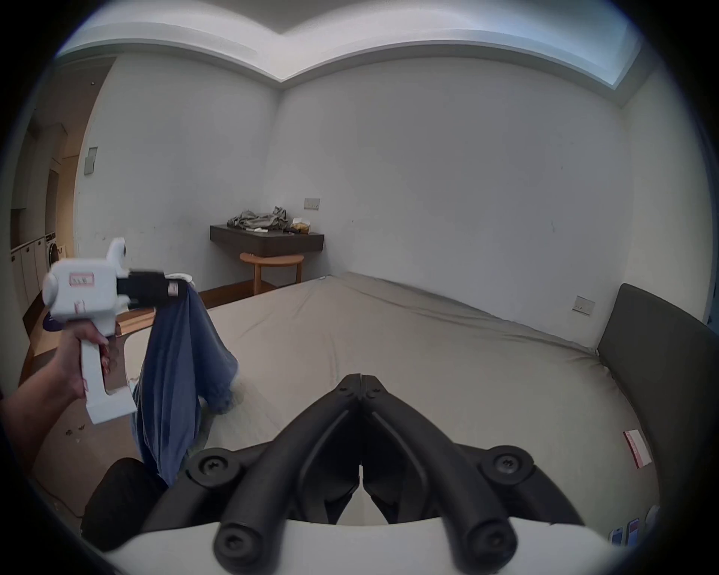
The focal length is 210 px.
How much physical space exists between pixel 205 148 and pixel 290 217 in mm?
1099

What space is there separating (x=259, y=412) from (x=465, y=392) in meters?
0.57

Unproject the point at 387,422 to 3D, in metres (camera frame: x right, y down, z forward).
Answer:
(0.011, 0.051, 0.071)

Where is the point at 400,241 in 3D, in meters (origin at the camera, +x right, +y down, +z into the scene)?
(0.287, -0.320, 1.427)

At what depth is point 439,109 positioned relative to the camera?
104.5 centimetres

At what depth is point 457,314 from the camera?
111.9 cm

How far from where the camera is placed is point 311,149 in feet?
5.28

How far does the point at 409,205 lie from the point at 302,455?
1.47 metres

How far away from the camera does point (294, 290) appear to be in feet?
3.71

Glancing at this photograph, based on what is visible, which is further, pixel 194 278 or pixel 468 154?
pixel 194 278

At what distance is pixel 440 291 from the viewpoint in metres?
1.36

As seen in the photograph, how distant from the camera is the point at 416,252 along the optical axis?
1390 millimetres

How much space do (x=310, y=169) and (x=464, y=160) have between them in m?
1.26

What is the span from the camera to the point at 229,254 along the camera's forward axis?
6.349 ft

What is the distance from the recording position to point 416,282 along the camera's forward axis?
4.695 feet

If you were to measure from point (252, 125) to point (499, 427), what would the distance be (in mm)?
2774

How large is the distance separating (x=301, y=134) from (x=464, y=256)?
70.33 inches

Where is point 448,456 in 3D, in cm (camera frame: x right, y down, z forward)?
(2.7, 5.2, 4.8)

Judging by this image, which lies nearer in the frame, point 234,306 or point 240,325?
point 240,325

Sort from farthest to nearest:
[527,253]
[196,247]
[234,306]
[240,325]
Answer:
[196,247]
[527,253]
[234,306]
[240,325]

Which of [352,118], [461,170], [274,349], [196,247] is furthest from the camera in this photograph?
[196,247]

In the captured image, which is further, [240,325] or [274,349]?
[240,325]

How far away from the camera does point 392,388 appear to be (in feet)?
1.81
